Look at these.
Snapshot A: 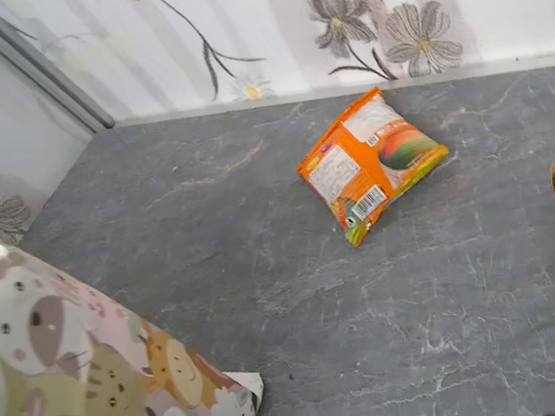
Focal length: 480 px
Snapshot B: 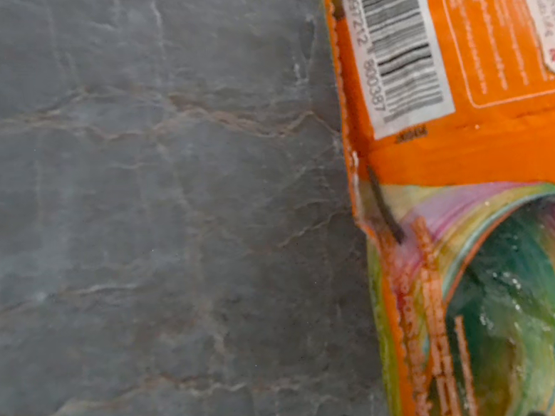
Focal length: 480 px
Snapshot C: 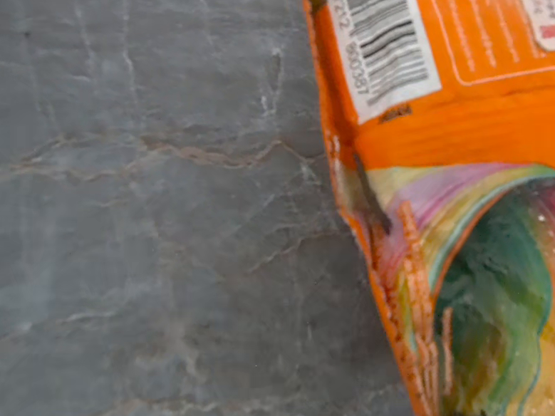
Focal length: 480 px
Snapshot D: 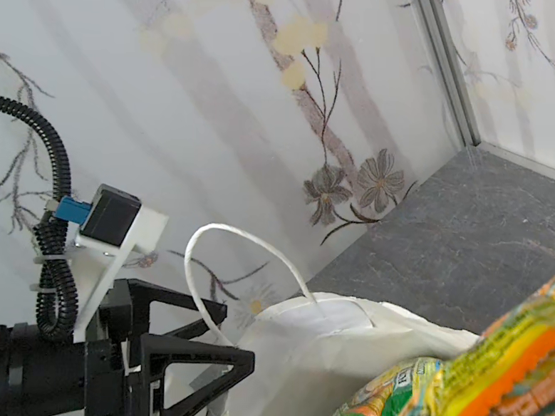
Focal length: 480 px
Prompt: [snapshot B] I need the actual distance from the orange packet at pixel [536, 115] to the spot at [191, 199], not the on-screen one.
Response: It's about 76 mm.

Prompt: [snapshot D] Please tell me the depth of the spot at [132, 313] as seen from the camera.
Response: 415 mm from the camera.

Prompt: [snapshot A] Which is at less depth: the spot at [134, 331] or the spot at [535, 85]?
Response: The spot at [134, 331] is nearer.

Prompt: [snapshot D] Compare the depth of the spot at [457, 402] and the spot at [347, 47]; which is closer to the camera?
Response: The spot at [457, 402], it seems.

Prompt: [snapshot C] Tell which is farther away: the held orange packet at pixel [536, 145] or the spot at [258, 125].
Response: Looks like the spot at [258, 125].

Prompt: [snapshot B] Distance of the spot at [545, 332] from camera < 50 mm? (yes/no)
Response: No

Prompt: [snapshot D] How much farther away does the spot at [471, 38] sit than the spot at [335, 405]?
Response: Around 271 mm, I think.

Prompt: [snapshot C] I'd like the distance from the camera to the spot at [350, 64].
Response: Looks like 101 mm.

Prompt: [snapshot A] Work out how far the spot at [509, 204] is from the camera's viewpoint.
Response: Somewhere near 415 mm.

